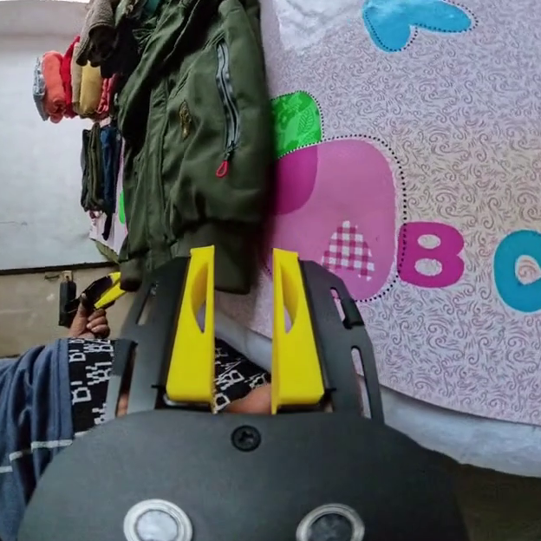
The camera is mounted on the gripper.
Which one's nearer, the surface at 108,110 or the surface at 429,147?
the surface at 429,147
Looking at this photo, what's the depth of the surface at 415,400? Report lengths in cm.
about 16.3 cm
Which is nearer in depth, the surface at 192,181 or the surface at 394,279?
the surface at 394,279
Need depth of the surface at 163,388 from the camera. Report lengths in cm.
about 6.1 cm
